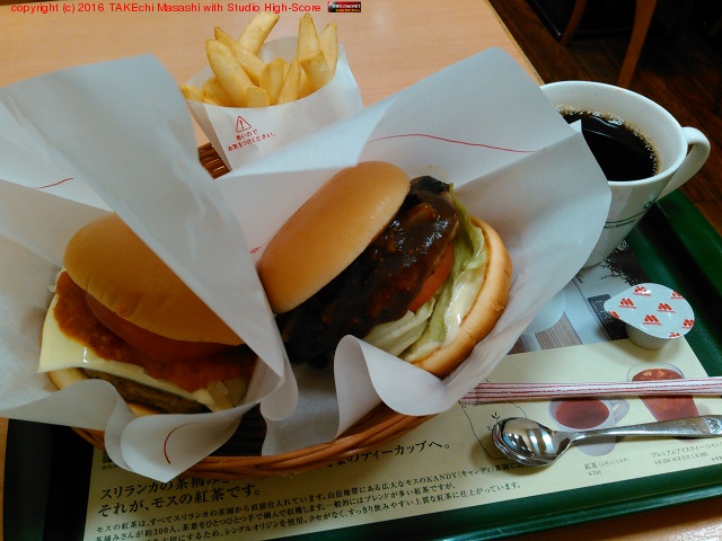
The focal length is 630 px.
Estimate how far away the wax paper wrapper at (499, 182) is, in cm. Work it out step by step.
Opposite edges: (506, 54), (264, 451)
True size ≈ 22.4 cm
Size in the image = √((506 − 264)² + (451 − 54)²) = 465 px
Depth = focal length × true size ÷ size in the image = 630 × 22.4 ÷ 465 = 30.3 cm
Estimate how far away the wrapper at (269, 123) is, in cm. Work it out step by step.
Opposite edges: (198, 125), (346, 56)
True size ≈ 9.5 cm
Size in the image = √((346 − 198)² + (125 − 56)²) = 163 px
Depth = focal length × true size ÷ size in the image = 630 × 9.5 ÷ 163 = 36.7 cm
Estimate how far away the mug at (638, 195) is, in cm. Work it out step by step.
Opposite edges: (587, 80), (587, 268)
True size ≈ 10.7 cm
Size in the image = 268 − 80 = 188 px
Depth = focal length × true size ÷ size in the image = 630 × 10.7 ÷ 188 = 35.9 cm
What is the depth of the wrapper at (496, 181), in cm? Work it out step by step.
Opposite edges: (501, 50), (264, 452)
True size ≈ 22.4 cm
Size in the image = √((501 − 264)² + (452 − 50)²) = 467 px
Depth = focal length × true size ÷ size in the image = 630 × 22.4 ÷ 467 = 30.2 cm
